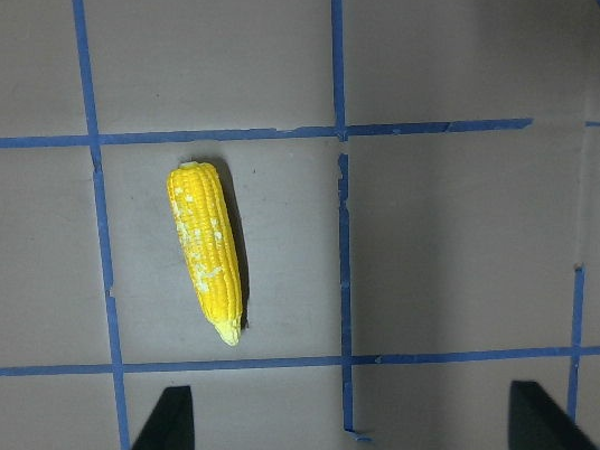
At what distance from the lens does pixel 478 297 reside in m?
0.530

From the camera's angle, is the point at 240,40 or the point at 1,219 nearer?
the point at 240,40

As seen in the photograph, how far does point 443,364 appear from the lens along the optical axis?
546 millimetres

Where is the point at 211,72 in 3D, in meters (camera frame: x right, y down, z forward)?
(-0.083, -0.143, 0.484)

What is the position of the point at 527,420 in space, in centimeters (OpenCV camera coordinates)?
(5.8, 5.0, 13.4)

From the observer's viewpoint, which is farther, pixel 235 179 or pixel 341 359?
pixel 341 359

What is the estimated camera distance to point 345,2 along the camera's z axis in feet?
1.543

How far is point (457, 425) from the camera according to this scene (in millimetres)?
560

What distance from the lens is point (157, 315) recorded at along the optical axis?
1.761ft

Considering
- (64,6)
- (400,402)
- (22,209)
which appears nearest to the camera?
(64,6)

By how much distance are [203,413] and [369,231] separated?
0.864 ft

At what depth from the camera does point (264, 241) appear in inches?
20.45

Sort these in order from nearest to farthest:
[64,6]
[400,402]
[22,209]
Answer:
1. [64,6]
2. [22,209]
3. [400,402]

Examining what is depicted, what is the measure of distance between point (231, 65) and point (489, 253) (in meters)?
0.313

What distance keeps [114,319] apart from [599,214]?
19.66 inches

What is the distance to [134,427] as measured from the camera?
56.2cm

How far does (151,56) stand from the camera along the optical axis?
0.481 m

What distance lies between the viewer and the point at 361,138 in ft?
1.630

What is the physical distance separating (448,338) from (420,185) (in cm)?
16.4

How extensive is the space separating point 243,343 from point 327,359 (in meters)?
0.089

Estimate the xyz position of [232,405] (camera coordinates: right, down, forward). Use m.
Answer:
(-0.072, 0.192, 0.557)

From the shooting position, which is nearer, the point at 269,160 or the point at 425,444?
the point at 269,160

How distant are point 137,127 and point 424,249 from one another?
0.305 metres
